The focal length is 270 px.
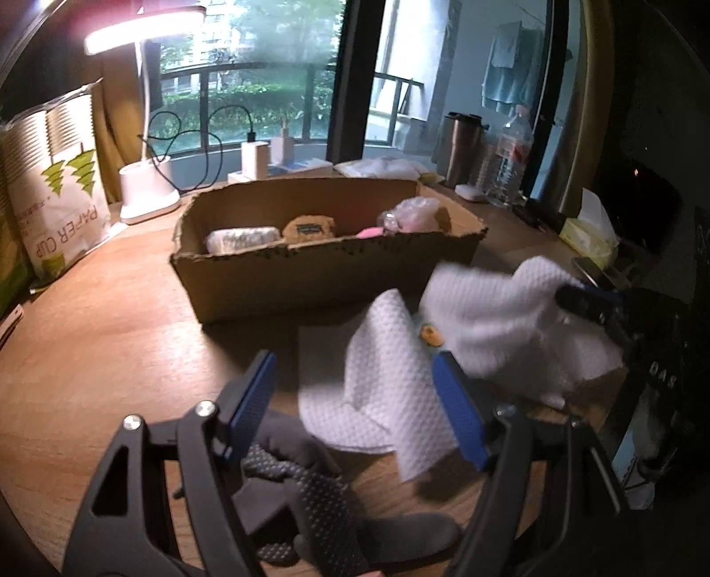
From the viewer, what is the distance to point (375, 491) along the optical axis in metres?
0.12

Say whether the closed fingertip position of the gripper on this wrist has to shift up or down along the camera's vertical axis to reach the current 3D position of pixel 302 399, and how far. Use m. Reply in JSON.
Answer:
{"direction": "down", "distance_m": 0.035}

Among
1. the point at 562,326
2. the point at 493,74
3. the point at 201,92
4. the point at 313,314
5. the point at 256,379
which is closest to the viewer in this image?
the point at 256,379

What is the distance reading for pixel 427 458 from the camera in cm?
11.1

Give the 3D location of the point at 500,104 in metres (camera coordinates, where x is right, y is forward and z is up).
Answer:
(1.008, 1.332, 1.242)

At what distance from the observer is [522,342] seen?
0.494 ft

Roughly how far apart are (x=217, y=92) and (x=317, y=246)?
0.52 metres

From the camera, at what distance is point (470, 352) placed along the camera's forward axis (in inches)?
6.51

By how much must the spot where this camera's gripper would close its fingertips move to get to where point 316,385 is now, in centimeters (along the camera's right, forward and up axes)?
(-2.3, 3.6, -2.9)

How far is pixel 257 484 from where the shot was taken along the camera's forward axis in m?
0.10

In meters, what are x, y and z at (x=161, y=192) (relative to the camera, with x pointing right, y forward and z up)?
(-0.295, 0.326, 0.146)

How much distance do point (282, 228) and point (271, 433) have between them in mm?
217

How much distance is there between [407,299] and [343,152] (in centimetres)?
47.4

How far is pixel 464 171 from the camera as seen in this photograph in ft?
1.67

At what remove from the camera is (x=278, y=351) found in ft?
0.61

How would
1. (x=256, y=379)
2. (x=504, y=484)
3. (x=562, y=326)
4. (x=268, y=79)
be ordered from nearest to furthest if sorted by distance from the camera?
(x=504, y=484) < (x=256, y=379) < (x=562, y=326) < (x=268, y=79)

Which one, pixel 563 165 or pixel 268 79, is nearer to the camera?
pixel 268 79

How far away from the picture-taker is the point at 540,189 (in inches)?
31.29

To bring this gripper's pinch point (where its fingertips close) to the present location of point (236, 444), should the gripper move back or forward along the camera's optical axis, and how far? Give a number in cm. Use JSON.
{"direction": "back", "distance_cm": 6.4}

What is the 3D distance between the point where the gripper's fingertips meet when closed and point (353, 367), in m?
0.04

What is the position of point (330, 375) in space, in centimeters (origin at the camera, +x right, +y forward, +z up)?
(-1.4, 17.4, -5.9)

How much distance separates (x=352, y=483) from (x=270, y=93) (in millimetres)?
658

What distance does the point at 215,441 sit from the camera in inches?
2.51

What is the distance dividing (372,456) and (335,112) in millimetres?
645

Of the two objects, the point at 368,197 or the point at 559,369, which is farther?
the point at 368,197

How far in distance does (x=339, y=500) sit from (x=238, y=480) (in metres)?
0.06

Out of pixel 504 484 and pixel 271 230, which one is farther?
pixel 271 230
